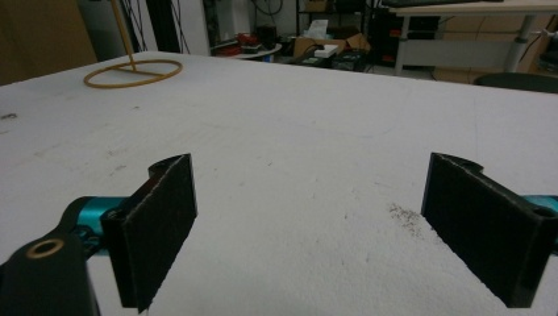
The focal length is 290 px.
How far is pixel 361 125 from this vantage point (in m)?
0.286

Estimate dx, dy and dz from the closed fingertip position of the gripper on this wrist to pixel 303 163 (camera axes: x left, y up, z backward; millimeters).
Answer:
(-11, 1, -121)

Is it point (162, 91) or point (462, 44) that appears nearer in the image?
point (162, 91)

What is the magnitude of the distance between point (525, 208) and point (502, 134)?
0.245m

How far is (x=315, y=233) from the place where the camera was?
0.170m

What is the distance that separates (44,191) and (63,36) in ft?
6.050

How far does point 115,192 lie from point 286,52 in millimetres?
3131

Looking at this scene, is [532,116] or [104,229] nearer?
[104,229]

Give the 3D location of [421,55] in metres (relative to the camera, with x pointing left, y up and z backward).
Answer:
(-0.822, 0.584, -1.636)

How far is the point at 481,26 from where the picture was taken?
6.072 feet

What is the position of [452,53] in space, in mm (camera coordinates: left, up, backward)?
(-974, 586, -1597)

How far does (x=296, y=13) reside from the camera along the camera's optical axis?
3031mm

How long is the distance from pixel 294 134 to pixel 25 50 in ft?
6.051

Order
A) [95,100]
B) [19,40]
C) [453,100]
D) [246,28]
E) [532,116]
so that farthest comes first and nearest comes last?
[246,28] → [19,40] → [95,100] → [453,100] → [532,116]

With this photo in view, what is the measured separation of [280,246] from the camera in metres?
0.163

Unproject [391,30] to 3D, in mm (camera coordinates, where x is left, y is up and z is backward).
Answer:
(-985, 1107, -2491)

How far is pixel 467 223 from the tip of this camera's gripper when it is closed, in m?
0.056

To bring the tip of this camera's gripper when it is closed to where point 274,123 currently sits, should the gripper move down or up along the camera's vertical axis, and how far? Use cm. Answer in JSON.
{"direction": "up", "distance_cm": 4.3}

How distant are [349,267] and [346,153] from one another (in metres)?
0.115

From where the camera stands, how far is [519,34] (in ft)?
4.791

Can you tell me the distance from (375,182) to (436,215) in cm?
11.3

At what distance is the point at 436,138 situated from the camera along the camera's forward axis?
257 mm

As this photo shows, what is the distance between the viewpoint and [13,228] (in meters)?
0.185

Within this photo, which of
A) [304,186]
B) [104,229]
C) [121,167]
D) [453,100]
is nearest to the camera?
[104,229]

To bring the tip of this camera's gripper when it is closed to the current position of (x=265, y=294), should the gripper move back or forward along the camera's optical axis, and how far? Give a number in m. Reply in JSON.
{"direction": "forward", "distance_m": 0.026}

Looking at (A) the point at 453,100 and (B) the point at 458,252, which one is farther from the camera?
(A) the point at 453,100

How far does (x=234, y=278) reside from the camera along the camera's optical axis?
0.481ft
